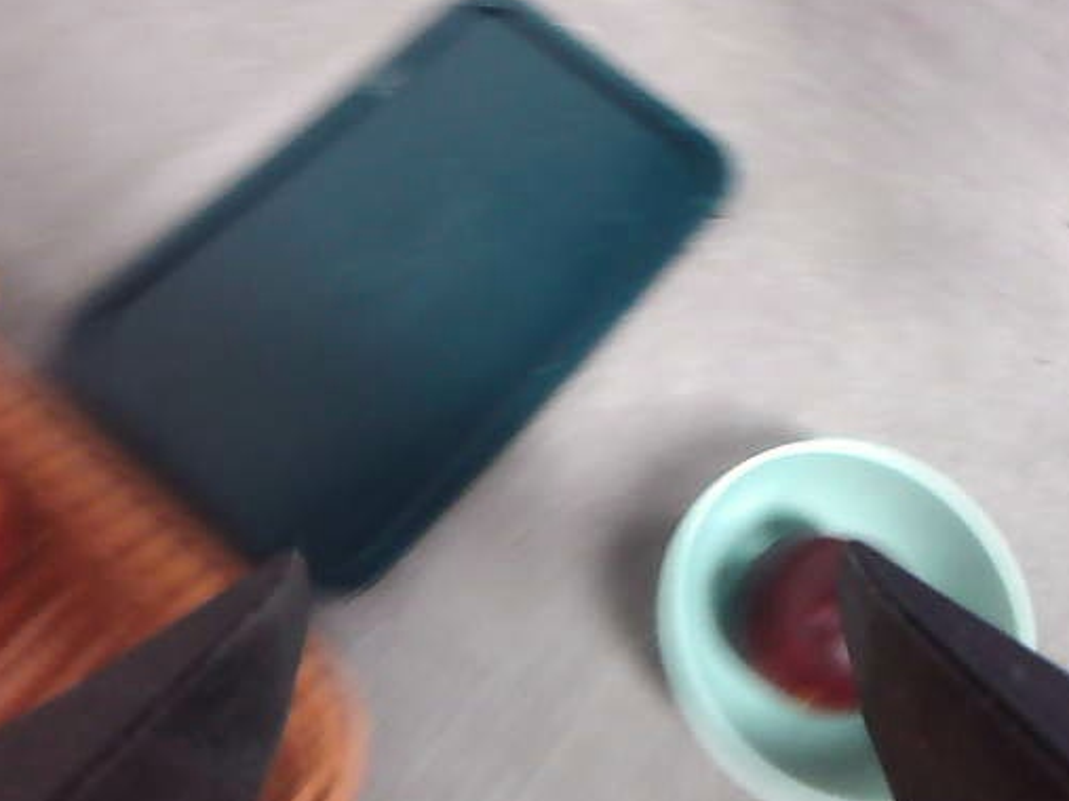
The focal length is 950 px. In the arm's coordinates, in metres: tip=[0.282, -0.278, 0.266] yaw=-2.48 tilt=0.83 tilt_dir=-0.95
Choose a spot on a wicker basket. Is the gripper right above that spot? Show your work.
Wicker basket: at (119, 563)
Spot straight below the gripper: (553, 743)
Gap right in the picture ≈ -0.139 m
Gap up in the picture ≈ 0.049 m
Picture right, in the arm's axes = (cos(yaw), sin(yaw)) = (cos(-2.48), sin(-2.48)) = (-0.789, -0.614)
Picture up, in the arm's axes = (-sin(yaw), cos(yaw)) = (0.614, -0.789)
Move = gap right × picture right + gap up × picture up = -0.139 × (-0.789, -0.614) + 0.049 × (0.614, -0.789) = (0.140, 0.047) m
Goal = tip + move = (0.282, -0.278) + (0.140, 0.047) = (0.422, -0.231) m
Length of the move = √(0.140² + 0.047²) = 0.148 m
Lined up (within 0.02 m)? 0.148 ≥ 0.02, so no
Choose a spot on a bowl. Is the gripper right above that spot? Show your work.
Bowl: at (806, 759)
Spot straight below the gripper: (553, 743)
Gap right in the picture ≈ 0.087 m
Gap up in the picture ≈ -0.007 m
Picture right, in the arm's axes = (cos(yaw), sin(yaw)) = (cos(-2.48), sin(-2.48)) = (-0.789, -0.614)
Picture up, in the arm's axes = (-sin(yaw), cos(yaw)) = (0.614, -0.789)
Move = gap right × picture right + gap up × picture up = 0.087 × (-0.789, -0.614) + (-0.007) × (0.614, -0.789) = (-0.073, -0.048) m
Goal = tip + move = (0.282, -0.278) + (-0.073, -0.048) = (0.209, -0.326) m
Length of the move = √((-0.073)² + (-0.048)²) = 0.087 m
Lined up (within 0.02 m)? 0.087 ≥ 0.02, so no
